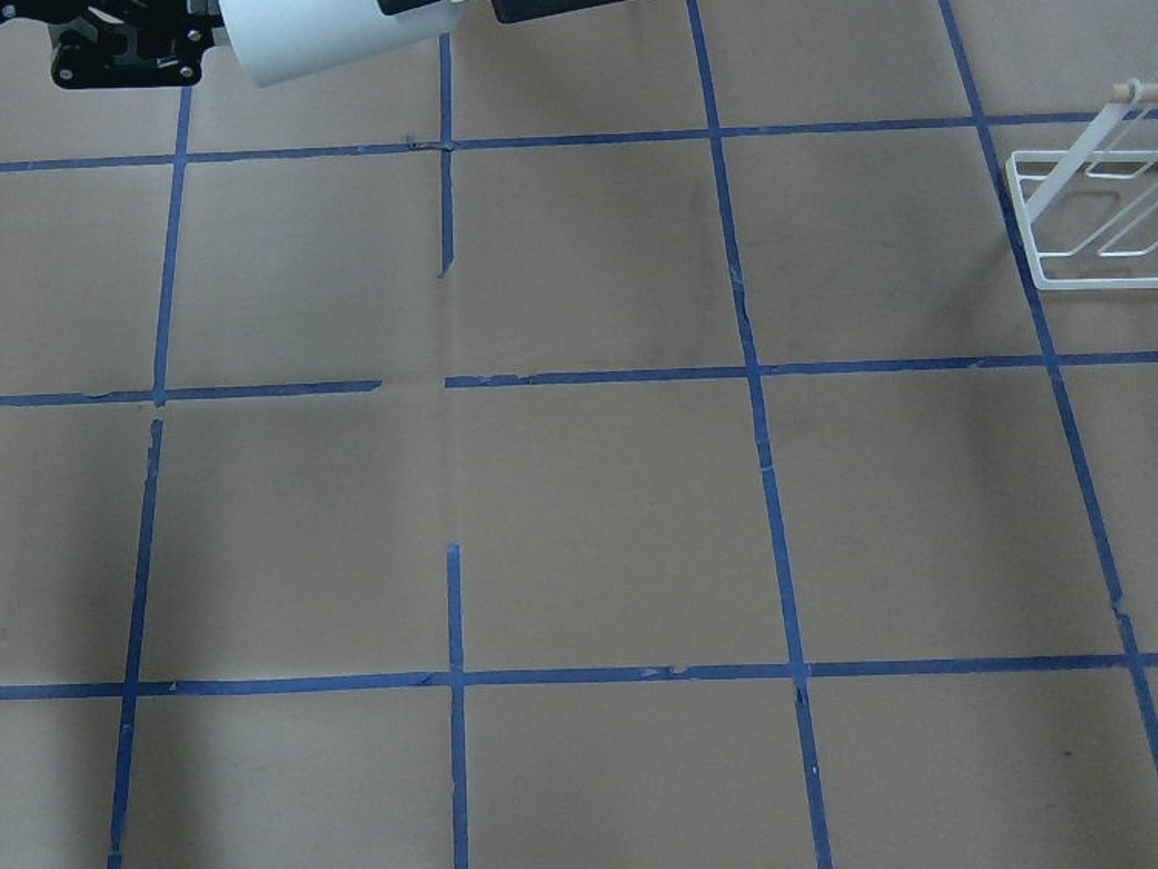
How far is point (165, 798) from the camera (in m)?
0.766
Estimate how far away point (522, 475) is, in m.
0.845
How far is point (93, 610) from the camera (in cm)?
82.4
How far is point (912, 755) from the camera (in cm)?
74.5
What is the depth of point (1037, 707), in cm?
75.7
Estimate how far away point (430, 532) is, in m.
0.832
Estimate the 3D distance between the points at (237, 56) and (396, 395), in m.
0.494
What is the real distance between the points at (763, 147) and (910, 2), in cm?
22.9
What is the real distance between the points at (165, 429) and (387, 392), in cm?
18.3
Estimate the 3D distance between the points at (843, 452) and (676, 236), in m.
0.230
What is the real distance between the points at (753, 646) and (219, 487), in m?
0.425
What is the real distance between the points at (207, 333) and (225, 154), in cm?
18.5
